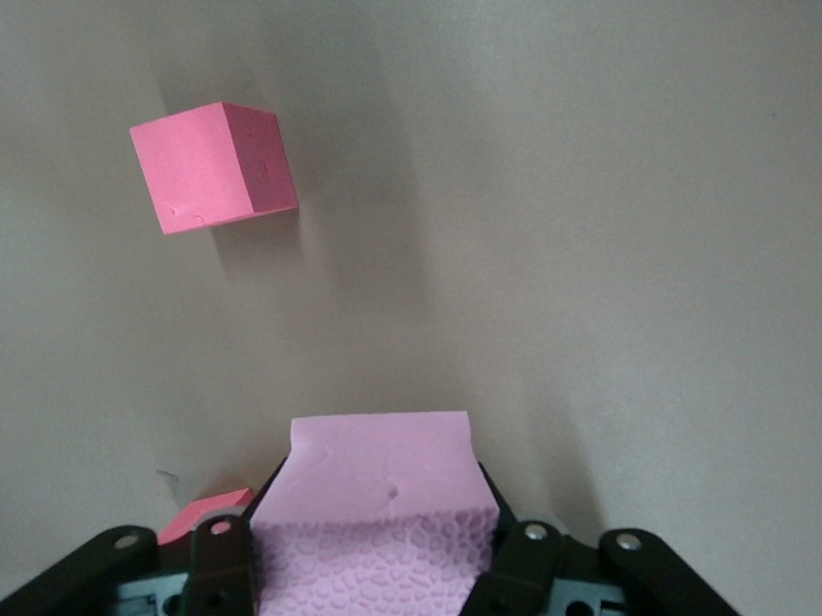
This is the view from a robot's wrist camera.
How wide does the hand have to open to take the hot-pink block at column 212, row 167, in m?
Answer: 0.081 meters.
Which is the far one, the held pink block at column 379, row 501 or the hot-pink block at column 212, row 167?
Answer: The hot-pink block.
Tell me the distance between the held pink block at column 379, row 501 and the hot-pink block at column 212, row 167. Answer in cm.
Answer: 21.1 centimeters.
